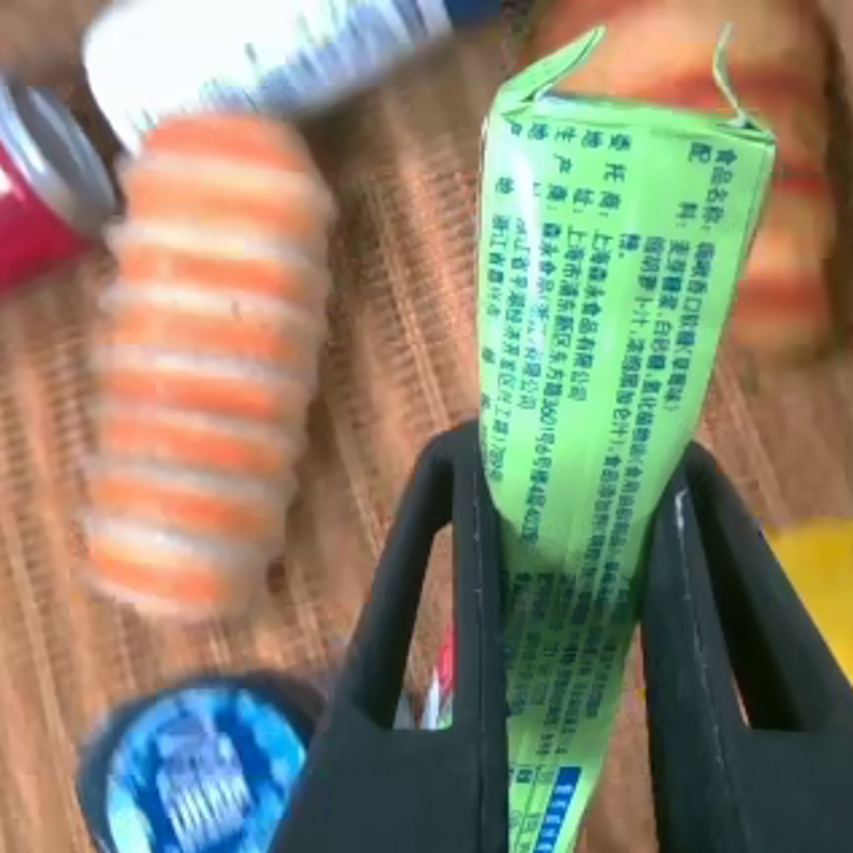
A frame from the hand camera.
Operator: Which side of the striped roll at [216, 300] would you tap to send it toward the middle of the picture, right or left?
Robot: left
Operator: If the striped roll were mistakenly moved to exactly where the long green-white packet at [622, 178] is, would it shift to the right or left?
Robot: right
